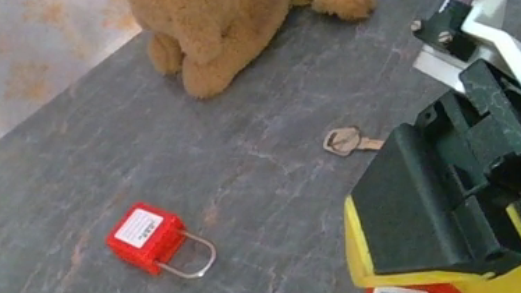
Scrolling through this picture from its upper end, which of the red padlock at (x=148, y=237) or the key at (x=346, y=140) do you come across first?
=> the key
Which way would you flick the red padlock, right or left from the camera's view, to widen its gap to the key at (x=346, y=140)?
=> left
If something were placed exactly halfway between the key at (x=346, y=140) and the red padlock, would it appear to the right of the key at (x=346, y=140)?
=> no
